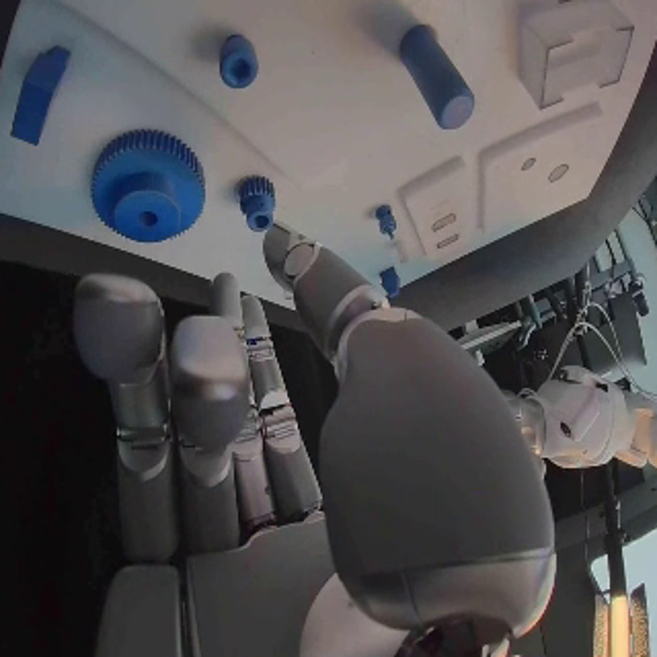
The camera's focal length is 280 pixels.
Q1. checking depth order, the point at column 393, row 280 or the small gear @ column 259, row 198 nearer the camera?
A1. the small gear @ column 259, row 198

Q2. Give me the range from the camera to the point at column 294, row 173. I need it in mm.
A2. 145 mm

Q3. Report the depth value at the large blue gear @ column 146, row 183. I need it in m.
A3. 0.107 m

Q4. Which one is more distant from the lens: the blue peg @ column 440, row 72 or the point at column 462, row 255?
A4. the point at column 462, row 255

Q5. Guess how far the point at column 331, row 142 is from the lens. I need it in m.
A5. 0.135 m

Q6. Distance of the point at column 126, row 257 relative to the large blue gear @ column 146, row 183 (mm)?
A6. 83 mm

